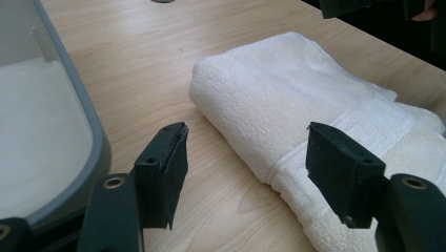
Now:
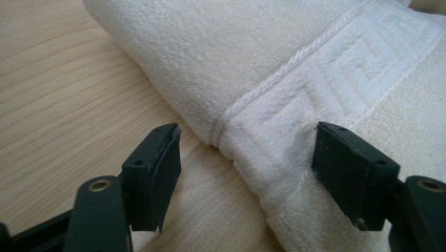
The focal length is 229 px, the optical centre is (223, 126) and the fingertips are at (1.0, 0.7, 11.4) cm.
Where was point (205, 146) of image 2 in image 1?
[260, 183]
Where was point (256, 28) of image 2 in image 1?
[294, 117]
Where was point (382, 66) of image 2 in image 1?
[372, 141]
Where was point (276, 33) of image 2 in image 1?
[306, 120]
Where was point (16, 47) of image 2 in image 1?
[139, 114]
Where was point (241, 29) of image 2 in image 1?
[286, 117]
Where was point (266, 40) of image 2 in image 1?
[300, 124]
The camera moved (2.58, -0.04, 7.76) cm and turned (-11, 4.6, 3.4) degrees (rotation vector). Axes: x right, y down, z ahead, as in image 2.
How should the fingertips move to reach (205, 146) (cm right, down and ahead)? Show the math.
Match in image 1: (260, 183)
Lens distortion: small
Corrected for the turn = (260, 183) rotated by (11, -4.6, -3.4) degrees = (242, 136)
Parallax in x = 242 - 205 = 37 px
Pixels from centre = 242 - 223 = 19 px
Depth = (focal length × move right - pixels from centre × move ahead) / parallax = (229 × 2.58 - 19 × 7.76) / 37 = (590.82 - 147.44) / 37 = 443.38 / 37 = 12.0 cm
Right of the camera = (x - centre x) × depth / focal length = (205 - 223) × 12.0 / 229 = -0.9 cm
Down from the camera = (y - centre y) × depth / focal length = (146 - 126) × 12.0 / 229 = 1.0 cm
From the fingertips = (right, down, depth) - fingertips = (-0.9, 1.0, 12.0) - (1.0, 0.7, 11.4) = (-1.9, 0.3, 0.6) cm
Between the fingers? maybe
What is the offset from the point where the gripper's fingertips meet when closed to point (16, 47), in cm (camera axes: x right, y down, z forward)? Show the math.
Match in image 1: (139, 114)
Lens distortion: small
Corrected for the turn = (139, 114) rotated by (11, -4.6, -3.4) degrees = (113, 74)
Parallax in x = 113 - 16 = 97 px
Pixels from centre = 113 - 223 = -110 px
Depth = (focal length × move right - pixels from centre × move ahead) / parallax = (229 × 2.58 - (-110) × 7.76) / 97 = (590.82 - (-853.6)) / 97 = 1444.42 / 97 = 14.9 cm
Right of the camera = (x - centre x) × depth / focal length = (16 - 223) × 14.9 / 229 = -13.5 cm
Down from the camera = (y - centre y) × depth / focal length = (47 - 126) × 14.9 / 229 = -5.1 cm
From the fingertips = (right, down, depth) - fingertips = (-13.5, -5.1, 14.9) - (1.0, 0.7, 11.4) = (-14.5, -5.8, 3.5) cm
Between the fingers? no
